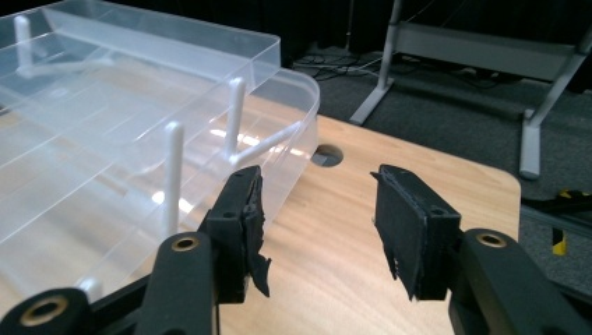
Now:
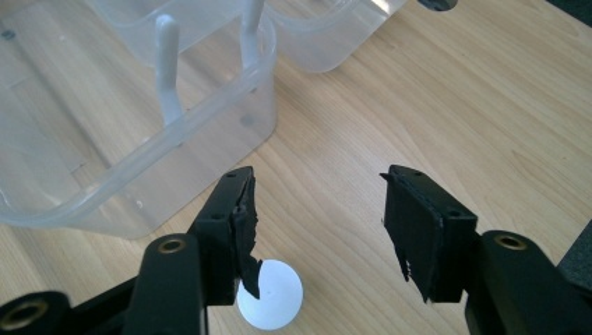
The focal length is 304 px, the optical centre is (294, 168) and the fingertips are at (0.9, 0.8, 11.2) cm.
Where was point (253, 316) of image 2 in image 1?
out of view
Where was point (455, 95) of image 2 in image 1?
[366, 231]
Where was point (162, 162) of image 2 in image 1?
out of view
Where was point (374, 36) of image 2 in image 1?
[288, 200]
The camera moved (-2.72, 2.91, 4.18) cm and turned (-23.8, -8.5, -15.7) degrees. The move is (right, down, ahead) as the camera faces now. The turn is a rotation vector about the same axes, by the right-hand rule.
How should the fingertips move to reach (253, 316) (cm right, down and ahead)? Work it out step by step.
Same point in image 1: out of view, so can't triangulate
Depth ≈ 17.7 cm
Right of the camera = (x − centre x) × depth / focal length = (253 − 294) × 17.7 / 304 = -2.4 cm
Down from the camera = (y − centre y) × depth / focal length = (316 − 168) × 17.7 / 304 = 8.6 cm
Offset = (right, down, depth) − fingertips = (-2.4, 8.6, 17.7) − (0.9, 0.8, 11.2) = (-3.3, 7.8, 6.5) cm
Would the fingertips close on that exact spot? no
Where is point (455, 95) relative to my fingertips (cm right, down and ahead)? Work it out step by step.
Same point in image 1: (366, 231)
Lens distortion: small
With the camera's turn undone = (366, 231) rotated by (23.8, 8.5, 15.7) degrees = (411, 129)
Shift in x = 411 − 455 = -44 px
Pixels from centre = 411 − 294 = 117 px
Depth = (focal length × move right − pixels from centre × move ahead) / shift = (304 × (-2.72) − 117 × 4.18) / (-44) = (-826.88 − 489.06) / (-44) = -1315.94 / (-44) = 29.9 cm
Right of the camera = (x − centre x) × depth / focal length = (455 − 294) × 29.9 / 304 = 15.8 cm
Down from the camera = (y − centre y) × depth / focal length = (95 − 168) × 29.9 / 304 = -7.2 cm
Offset = (right, down, depth) − fingertips = (15.8, -7.2, 29.9) − (0.9, 0.8, 11.2) = (14.9, -8.0, 18.7) cm
Would the fingertips close on that exact spot? no
